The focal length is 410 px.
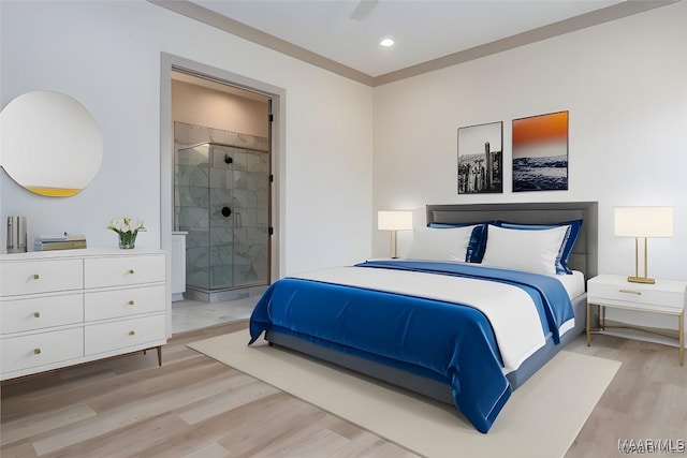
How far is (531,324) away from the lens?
249 cm

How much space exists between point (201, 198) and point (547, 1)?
178 inches

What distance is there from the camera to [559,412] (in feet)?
7.20

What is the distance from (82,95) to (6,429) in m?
2.24

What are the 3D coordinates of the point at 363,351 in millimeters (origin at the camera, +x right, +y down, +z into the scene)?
(126, 773, 2605)

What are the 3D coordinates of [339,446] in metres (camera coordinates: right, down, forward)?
(-0.02, 0.99, 1.88)

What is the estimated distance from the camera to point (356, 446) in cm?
188

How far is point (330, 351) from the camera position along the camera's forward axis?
282 cm

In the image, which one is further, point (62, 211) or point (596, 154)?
point (596, 154)

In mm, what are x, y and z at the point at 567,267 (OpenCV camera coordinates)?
(2053, 354, 3781)

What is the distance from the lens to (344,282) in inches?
116

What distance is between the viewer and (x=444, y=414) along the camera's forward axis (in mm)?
2178

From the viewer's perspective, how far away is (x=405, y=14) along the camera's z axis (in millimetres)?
3809

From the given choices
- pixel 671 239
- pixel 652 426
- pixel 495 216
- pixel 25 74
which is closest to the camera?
pixel 652 426

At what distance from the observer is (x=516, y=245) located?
3.66m

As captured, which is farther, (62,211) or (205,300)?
(205,300)

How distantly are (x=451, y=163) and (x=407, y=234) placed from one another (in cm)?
106

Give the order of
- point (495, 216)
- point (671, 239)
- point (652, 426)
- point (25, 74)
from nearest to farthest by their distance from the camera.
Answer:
point (652, 426)
point (25, 74)
point (671, 239)
point (495, 216)

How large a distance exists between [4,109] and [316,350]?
262 centimetres

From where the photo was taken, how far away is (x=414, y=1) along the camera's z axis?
358cm

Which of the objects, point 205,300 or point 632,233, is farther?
point 205,300

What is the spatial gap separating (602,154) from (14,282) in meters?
4.57

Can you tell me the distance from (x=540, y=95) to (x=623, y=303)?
2.16 meters
